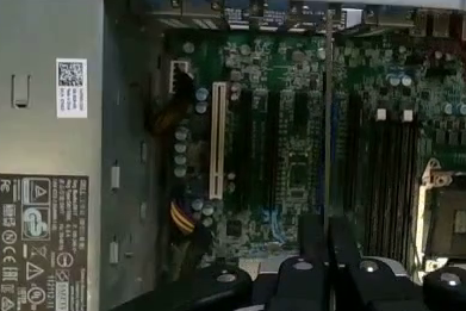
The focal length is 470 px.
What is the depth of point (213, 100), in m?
0.348
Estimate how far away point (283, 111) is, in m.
0.360
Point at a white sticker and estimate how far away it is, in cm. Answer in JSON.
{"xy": [70, 69], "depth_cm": 20.1}
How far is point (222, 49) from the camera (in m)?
0.353
